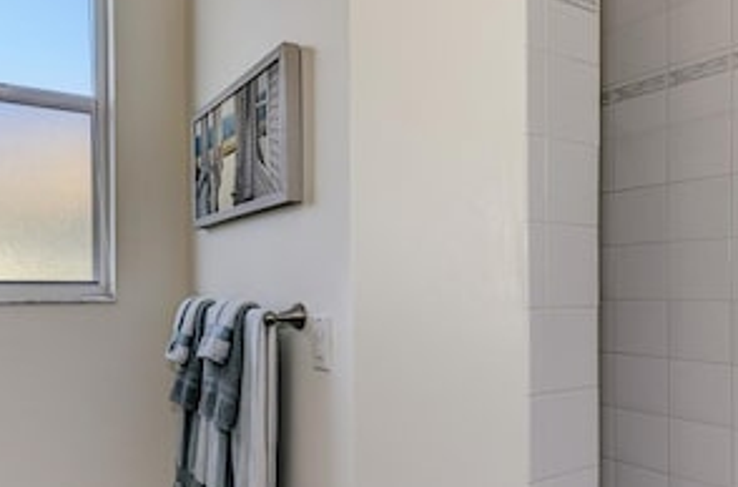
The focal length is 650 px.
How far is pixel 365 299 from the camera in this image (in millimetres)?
1191

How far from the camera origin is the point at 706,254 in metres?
1.49

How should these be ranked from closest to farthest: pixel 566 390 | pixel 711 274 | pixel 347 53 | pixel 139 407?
pixel 566 390 → pixel 347 53 → pixel 711 274 → pixel 139 407

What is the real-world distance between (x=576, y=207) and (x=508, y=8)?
1.03 feet

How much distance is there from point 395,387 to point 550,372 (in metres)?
0.29

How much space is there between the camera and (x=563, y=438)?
98 cm

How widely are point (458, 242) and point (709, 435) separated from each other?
33.1 inches

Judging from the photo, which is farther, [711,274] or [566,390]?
[711,274]

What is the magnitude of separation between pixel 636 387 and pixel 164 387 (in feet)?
4.46

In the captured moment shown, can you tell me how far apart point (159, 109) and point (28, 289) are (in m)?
0.68

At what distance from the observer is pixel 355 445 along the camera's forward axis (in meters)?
1.17

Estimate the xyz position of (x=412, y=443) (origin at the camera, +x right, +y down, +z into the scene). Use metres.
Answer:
(0.07, 0.35, 1.12)

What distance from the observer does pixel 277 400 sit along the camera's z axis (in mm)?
1430

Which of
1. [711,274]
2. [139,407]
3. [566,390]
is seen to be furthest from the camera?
[139,407]

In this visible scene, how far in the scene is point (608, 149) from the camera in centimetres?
172

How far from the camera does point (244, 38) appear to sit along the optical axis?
1673mm

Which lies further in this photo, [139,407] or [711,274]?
[139,407]

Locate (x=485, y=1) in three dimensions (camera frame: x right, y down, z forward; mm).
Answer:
(174, -367, 1044)

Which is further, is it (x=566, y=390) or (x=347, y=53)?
(x=347, y=53)

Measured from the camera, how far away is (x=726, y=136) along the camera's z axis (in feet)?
4.83

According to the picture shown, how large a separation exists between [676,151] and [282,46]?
927 millimetres

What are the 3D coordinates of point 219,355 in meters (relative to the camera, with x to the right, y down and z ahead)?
(-0.34, 0.26, 1.42)

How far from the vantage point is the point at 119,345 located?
1.92 meters
